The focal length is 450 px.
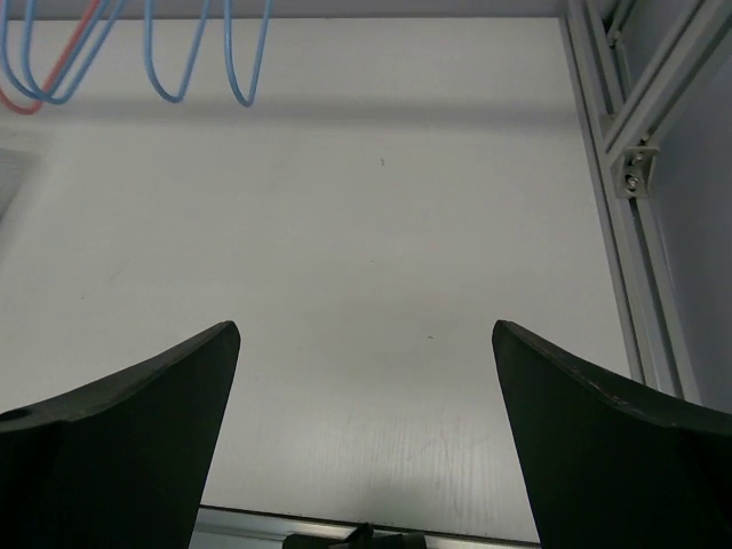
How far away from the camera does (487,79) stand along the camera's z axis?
0.63 metres

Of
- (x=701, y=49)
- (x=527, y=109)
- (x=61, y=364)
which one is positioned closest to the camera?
(x=701, y=49)

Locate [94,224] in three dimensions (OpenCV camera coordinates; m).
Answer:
(-0.354, -0.072, 0.574)

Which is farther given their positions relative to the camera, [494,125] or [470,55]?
[470,55]

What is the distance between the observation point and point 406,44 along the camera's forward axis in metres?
0.68

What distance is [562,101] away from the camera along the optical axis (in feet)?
1.99

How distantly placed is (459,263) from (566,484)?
0.43m

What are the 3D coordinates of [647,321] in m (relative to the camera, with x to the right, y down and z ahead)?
(0.278, 0.041, 0.438)

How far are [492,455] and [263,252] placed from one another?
33.7 cm

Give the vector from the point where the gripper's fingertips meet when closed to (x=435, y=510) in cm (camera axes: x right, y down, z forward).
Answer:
(6.4, 19.6, 26.1)

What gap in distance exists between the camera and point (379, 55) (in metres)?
0.67

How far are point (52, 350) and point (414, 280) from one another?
421 mm

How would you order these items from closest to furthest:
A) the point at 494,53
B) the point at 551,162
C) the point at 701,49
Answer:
the point at 701,49, the point at 551,162, the point at 494,53

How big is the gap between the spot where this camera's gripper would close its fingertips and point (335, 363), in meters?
0.34

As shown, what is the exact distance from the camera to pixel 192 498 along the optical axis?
0.374 ft

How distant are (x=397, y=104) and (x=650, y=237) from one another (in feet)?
1.19

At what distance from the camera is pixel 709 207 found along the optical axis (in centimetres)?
43.1

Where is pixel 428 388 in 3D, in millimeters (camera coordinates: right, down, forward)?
(63, 111, 457)

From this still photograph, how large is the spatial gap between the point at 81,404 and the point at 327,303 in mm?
424

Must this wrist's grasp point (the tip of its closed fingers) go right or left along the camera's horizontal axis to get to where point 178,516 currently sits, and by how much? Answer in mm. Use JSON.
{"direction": "left", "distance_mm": 44}

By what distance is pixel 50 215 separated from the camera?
58.5cm

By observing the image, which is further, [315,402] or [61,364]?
[61,364]

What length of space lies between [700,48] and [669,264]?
0.21 meters

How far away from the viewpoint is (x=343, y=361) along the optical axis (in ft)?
1.56

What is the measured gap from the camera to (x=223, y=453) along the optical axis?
444 mm

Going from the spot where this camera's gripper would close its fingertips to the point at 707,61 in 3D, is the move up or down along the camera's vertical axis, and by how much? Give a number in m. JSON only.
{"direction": "up", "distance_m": 0.204}

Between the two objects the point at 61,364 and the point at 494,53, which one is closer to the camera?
the point at 61,364
